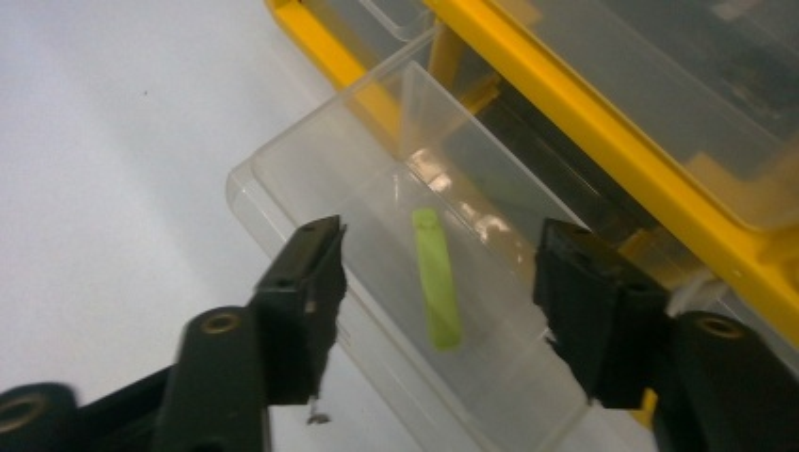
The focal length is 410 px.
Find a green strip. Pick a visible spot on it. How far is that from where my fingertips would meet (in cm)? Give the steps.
Where the fingertips would meet: pixel (431, 249), depth ≈ 11.2 cm
Green strip: pixel (438, 277), depth ≈ 18.7 cm
Forward = object depth - fingertip depth = 18.7 - 11.2 = 7.5 cm
Right of the fingertips ≈ 0.9 cm
Down from the fingertips ≈ 1.7 cm
Total distance = √(forward² + right² + down²) = √(7.5² + 0.9² + 1.7²) = 7.7 cm
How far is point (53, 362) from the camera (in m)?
0.200
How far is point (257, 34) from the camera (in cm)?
27.0
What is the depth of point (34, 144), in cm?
23.7
